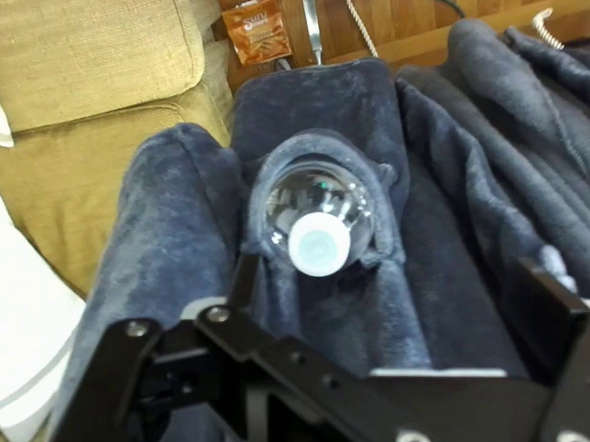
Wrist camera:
dist pixel (188, 396) to pixel (93, 251) in m? Format: JSON
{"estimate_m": 0.933}
how far pixel (544, 142) from pixel (498, 339)
[m] Format: JSON
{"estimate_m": 0.248}
Based on this photo, what's the distance between pixel (7, 259) and pixel (76, 76) in m? Format: JSON
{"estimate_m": 0.406}
Range to pixel (76, 76) in m? Format: JSON
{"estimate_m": 0.743}
Tell me the distance from the viewpoint to pixel (93, 251). [m] Format: JSON
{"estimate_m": 0.957}
From where this photo was taken, how far away is pixel (158, 407) in m? Format: JSON
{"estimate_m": 0.110}
